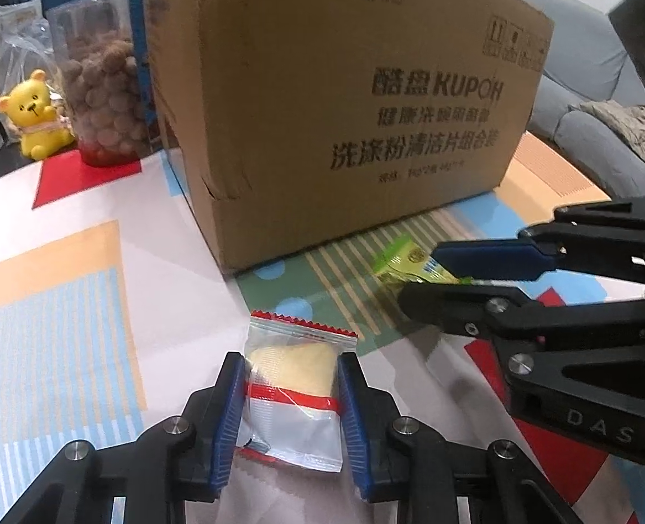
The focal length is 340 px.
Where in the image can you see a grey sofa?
[584, 142]

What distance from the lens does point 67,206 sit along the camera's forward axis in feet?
0.628

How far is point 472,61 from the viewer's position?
0.457 feet

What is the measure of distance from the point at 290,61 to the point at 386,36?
0.042 m

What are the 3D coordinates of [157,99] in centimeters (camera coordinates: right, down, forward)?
(-10.7, -11.0, 18.8)

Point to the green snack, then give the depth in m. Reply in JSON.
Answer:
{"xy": [405, 260], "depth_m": 0.147}

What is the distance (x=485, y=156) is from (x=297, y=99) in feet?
0.508

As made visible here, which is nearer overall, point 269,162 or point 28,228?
point 269,162

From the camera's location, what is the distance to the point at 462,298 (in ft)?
0.379

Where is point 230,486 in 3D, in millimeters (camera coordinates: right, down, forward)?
(-31, 81, 100)

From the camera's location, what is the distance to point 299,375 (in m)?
0.112

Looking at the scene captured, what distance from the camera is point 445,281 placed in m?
0.147

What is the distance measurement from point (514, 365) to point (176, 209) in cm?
19.6

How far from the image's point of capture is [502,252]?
13.0cm

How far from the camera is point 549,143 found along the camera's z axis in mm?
799

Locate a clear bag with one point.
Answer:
(12, 45)

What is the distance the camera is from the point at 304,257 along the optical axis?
181mm

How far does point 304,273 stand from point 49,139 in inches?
11.17

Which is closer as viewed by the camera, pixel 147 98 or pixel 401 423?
pixel 401 423

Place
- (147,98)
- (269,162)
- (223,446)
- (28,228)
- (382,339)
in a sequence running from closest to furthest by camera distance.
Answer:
(223,446) → (269,162) → (382,339) → (28,228) → (147,98)

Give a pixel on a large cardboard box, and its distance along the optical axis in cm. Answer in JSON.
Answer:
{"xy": [350, 111], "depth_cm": 12.8}
